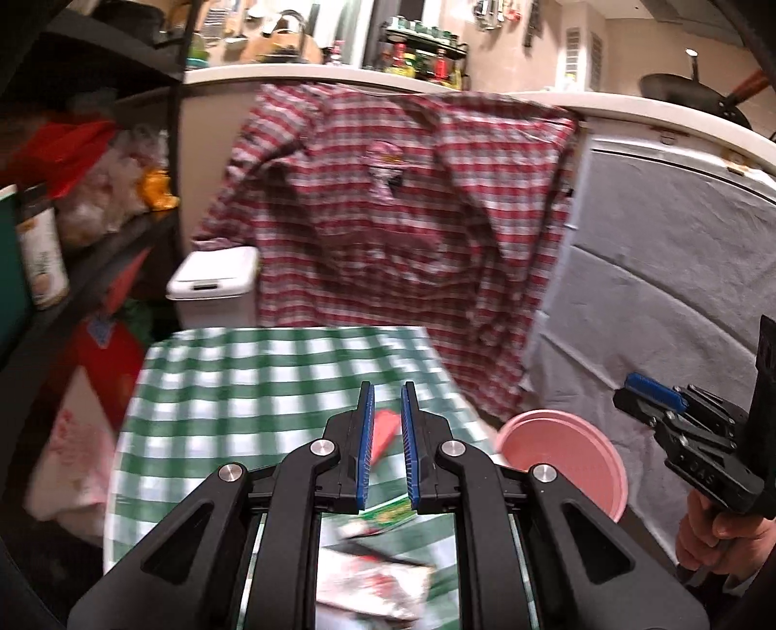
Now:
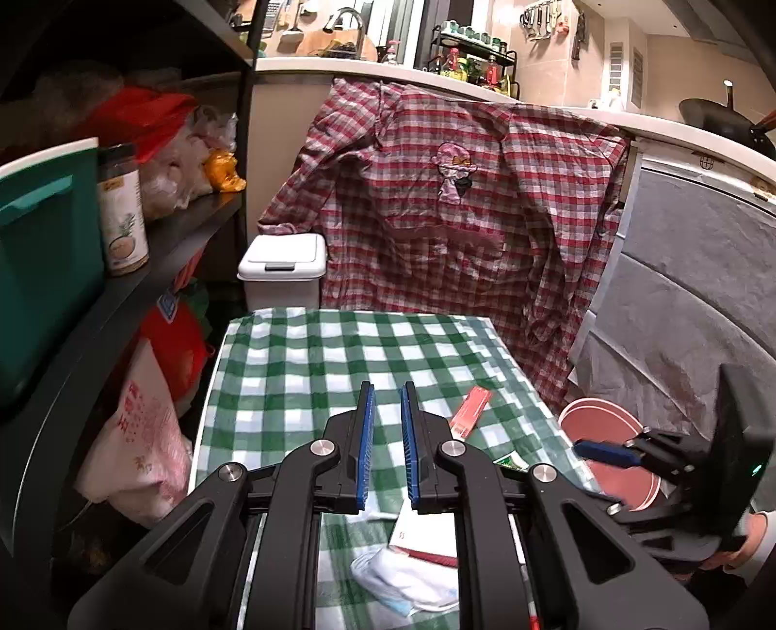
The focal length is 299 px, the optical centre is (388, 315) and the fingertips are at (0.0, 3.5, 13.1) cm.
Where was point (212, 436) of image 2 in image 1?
[130, 463]
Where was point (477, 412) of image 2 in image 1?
[386, 440]
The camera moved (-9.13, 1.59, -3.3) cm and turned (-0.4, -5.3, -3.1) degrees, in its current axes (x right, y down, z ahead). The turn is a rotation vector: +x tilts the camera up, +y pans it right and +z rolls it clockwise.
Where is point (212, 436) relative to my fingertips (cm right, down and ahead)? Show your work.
In image 1: (130, 463)
Lens distortion: too large to triangulate
Estimated depth ≈ 27.0 cm
Right of the camera ≈ -19.7 cm
Down from the camera ≈ 13.6 cm
From the fingertips = (right, down, depth) - fingertips = (-19.7, 13.6, 27.0) - (0.0, 3.5, 13.1) = (-19.7, 10.1, 13.9) cm
Between the fingers? no
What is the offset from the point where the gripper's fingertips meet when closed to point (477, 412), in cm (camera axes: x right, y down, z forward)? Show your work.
In image 1: (386, 440)
Lens distortion: too large to triangulate
Estimated depth ≈ 32.9 cm
Right of the camera ≈ 10.6 cm
Down from the camera ≈ 11.5 cm
From the fingertips = (right, down, depth) - fingertips = (10.6, 11.5, 32.9) - (0.0, 3.5, 13.1) = (10.6, 8.0, 19.8) cm
Between the fingers? no
